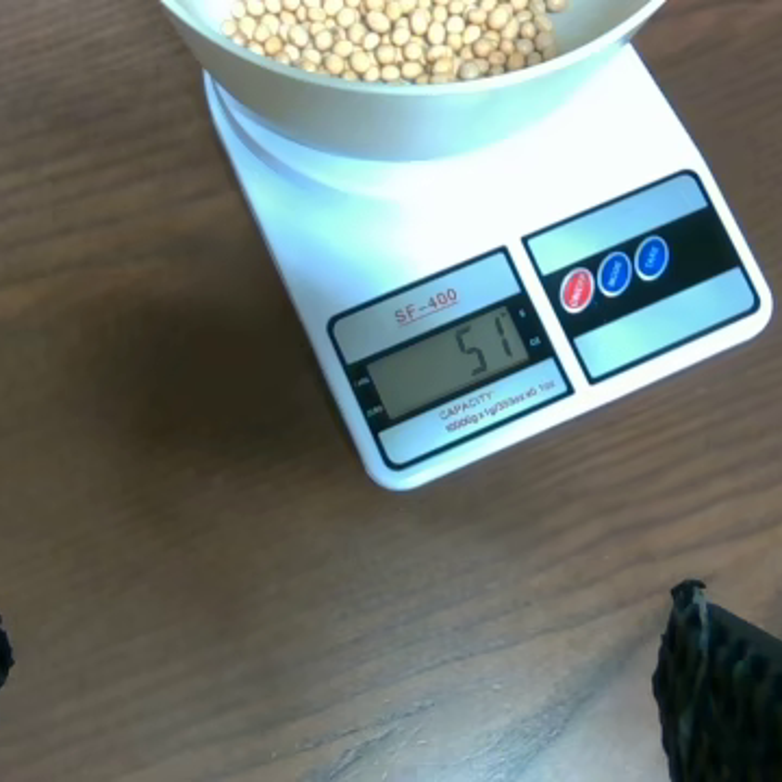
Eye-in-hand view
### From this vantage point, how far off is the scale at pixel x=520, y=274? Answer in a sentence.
From the viewpoint of this photo, the scale at pixel x=520, y=274 is 238 mm away.

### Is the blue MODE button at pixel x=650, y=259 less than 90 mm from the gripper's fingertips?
no

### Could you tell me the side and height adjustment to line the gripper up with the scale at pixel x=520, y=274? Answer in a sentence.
To line the gripper up with the scale at pixel x=520, y=274, it should move 63 mm right and 3 mm up.

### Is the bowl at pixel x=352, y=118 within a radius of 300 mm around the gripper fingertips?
yes

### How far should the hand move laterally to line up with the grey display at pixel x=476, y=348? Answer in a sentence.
To line the gripper up with the grey display at pixel x=476, y=348, it needs to move 48 mm right.

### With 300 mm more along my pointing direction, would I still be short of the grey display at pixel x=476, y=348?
no

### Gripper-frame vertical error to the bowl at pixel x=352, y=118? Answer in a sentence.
The gripper's vertical error to the bowl at pixel x=352, y=118, expressed in its own frame, is 56 mm up.

